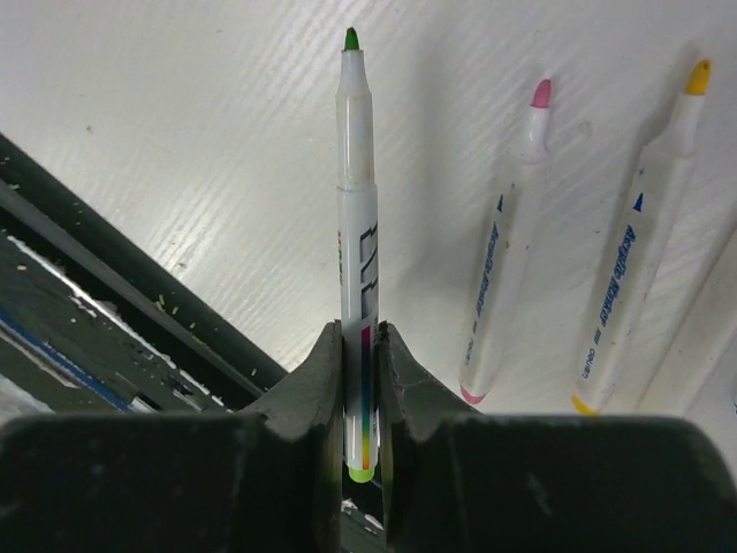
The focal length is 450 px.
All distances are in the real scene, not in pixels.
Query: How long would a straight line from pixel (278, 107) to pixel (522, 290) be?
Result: About 9.7 centimeters.
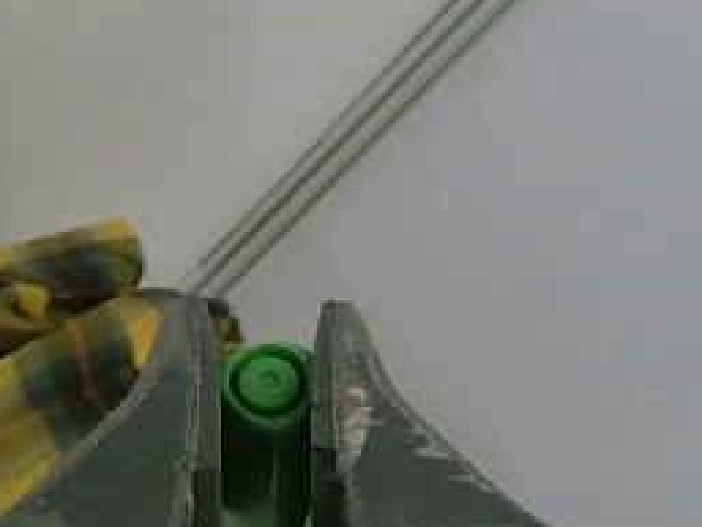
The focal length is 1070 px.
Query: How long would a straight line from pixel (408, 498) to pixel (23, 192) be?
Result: About 80.0 centimeters.
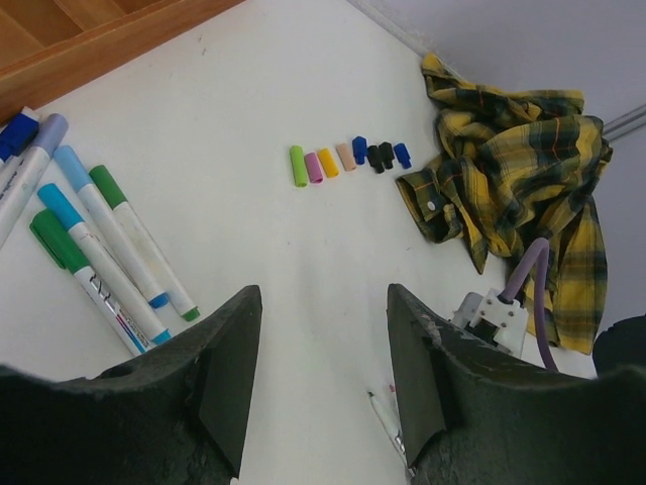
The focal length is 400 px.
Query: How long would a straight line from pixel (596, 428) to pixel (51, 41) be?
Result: About 35.8 centimeters.
